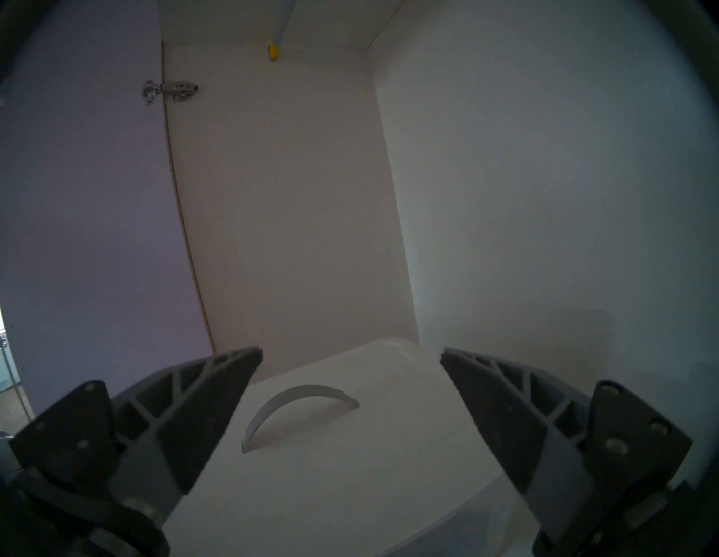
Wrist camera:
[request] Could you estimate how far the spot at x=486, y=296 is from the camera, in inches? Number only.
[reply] 20.6
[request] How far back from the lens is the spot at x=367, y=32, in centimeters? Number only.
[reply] 59.9
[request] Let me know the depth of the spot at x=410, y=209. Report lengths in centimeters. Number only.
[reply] 67.5
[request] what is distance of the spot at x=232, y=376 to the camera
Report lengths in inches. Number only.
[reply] 3.3
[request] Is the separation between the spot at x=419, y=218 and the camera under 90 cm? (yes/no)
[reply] Yes
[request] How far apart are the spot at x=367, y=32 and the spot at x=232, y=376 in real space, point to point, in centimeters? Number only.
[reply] 81.8
